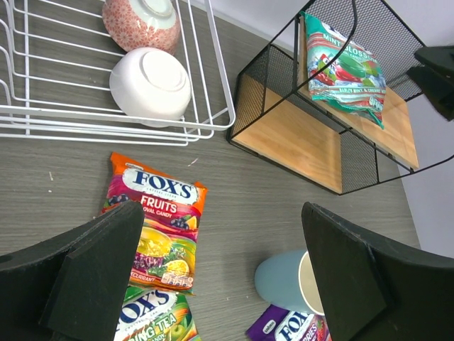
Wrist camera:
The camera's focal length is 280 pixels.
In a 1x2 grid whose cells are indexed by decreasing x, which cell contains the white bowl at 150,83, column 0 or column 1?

column 1

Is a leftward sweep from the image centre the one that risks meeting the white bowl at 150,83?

yes

